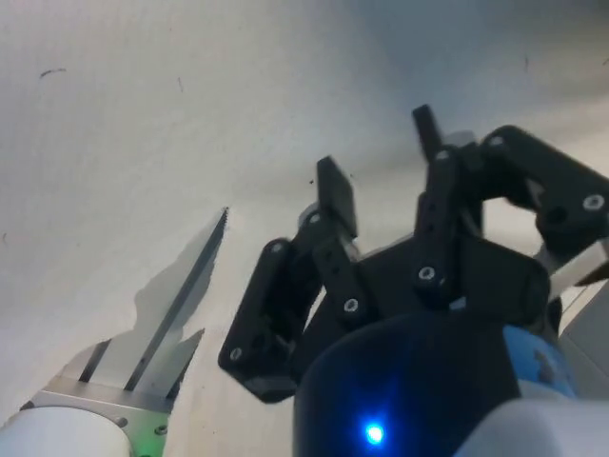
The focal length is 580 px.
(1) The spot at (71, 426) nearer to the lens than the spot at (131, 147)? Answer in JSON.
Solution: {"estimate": false}
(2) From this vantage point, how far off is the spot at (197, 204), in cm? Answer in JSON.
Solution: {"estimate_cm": 44.1}
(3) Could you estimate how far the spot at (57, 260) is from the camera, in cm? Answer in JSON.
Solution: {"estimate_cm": 43.2}
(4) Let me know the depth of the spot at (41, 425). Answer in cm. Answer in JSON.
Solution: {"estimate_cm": 46.2}
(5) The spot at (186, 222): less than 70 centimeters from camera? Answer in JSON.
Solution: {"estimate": true}
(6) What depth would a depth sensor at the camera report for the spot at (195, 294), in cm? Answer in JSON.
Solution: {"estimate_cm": 48.1}
